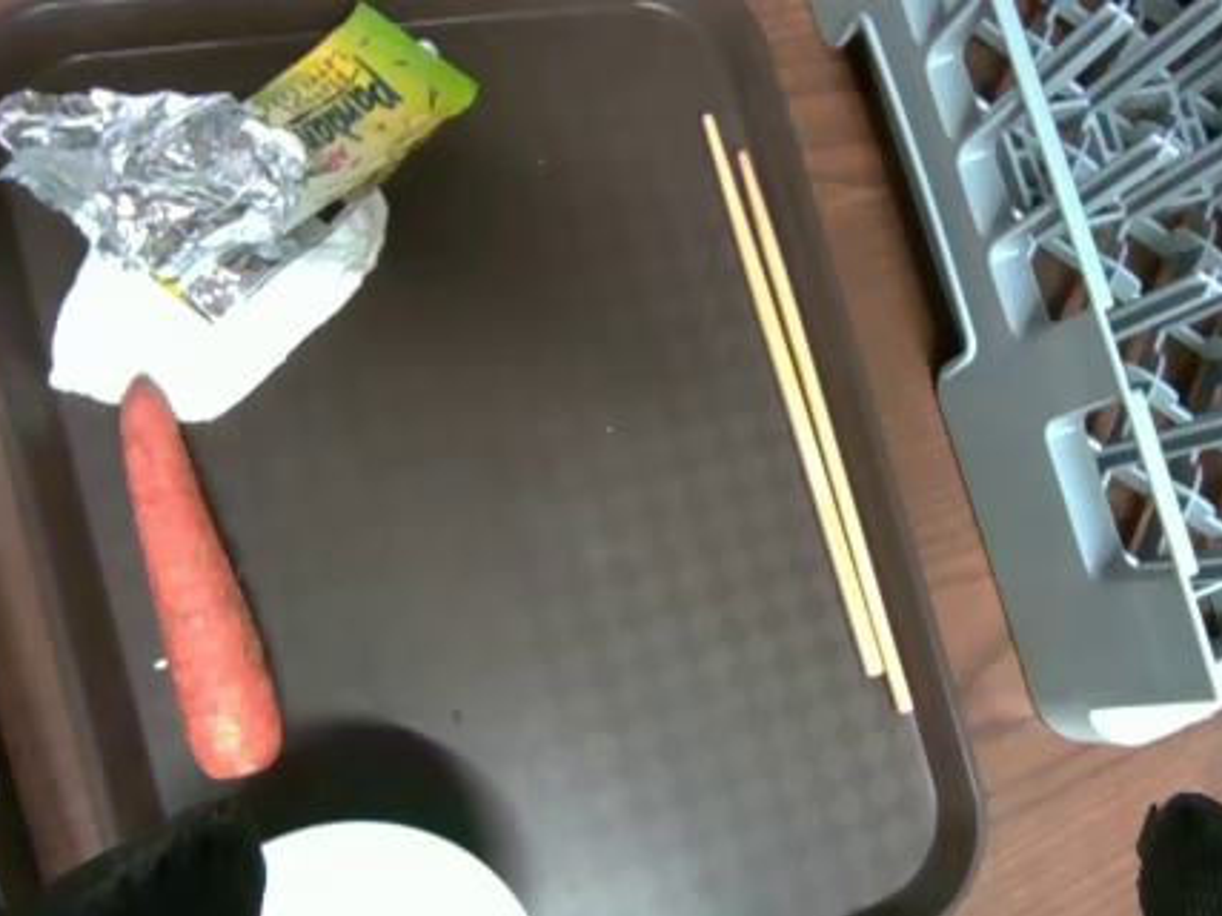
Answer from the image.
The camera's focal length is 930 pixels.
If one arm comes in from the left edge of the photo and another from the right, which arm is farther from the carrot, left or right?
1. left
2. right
2.

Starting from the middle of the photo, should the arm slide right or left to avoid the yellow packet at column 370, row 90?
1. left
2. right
2.

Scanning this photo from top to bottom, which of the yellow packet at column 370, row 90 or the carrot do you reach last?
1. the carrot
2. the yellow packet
1.

